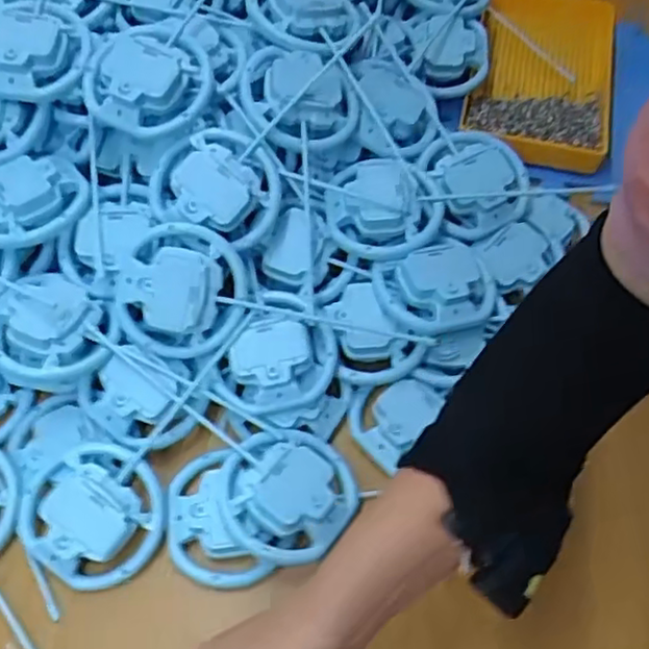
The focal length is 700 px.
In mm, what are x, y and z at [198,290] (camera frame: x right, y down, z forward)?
(-97, -26, 538)

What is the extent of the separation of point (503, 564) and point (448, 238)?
310 millimetres

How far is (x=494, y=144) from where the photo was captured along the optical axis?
667mm

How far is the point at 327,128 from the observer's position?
61.8cm

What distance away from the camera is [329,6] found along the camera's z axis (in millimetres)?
647

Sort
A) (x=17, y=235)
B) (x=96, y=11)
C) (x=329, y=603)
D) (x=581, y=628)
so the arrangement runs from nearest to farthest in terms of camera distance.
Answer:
(x=329, y=603)
(x=581, y=628)
(x=17, y=235)
(x=96, y=11)

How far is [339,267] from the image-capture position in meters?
0.61

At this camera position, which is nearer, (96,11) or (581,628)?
(581,628)

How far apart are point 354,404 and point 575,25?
2.075 ft

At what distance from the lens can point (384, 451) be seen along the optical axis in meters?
0.57

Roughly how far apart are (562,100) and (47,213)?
58.1 cm

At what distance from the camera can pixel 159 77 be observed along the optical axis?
565mm

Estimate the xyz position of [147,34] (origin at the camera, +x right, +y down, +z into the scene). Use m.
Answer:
(-0.148, -0.243, 0.587)

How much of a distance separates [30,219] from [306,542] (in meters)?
0.34

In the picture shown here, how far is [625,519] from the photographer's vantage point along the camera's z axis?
0.53 m

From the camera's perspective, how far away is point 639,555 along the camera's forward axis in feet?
1.72

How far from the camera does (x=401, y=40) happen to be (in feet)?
2.50

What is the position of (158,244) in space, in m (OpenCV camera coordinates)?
(-0.131, -0.064, 0.555)

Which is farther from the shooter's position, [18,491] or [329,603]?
[18,491]

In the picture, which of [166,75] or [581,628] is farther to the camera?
[166,75]

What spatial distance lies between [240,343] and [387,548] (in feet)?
0.77

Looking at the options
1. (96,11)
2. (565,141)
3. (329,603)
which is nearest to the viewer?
(329,603)

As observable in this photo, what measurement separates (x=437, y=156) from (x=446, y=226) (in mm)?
76
